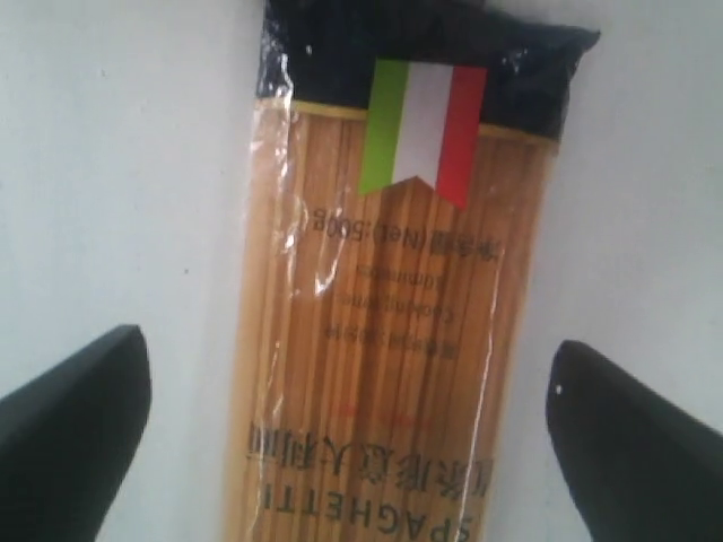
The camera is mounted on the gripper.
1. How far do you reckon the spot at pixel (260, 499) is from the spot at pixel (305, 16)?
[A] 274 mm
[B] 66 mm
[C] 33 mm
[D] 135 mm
D
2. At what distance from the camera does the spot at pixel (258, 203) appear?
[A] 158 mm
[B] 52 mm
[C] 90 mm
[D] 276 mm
A
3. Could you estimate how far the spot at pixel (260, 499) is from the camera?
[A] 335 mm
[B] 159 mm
B
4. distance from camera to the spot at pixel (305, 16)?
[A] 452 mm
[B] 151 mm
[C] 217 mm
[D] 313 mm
B
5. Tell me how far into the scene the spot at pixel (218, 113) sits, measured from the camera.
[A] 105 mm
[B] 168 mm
B
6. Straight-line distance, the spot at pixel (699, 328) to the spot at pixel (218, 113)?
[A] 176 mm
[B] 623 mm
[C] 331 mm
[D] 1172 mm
A
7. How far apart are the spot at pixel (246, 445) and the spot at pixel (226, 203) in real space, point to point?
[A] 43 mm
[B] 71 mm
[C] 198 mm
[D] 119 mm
B
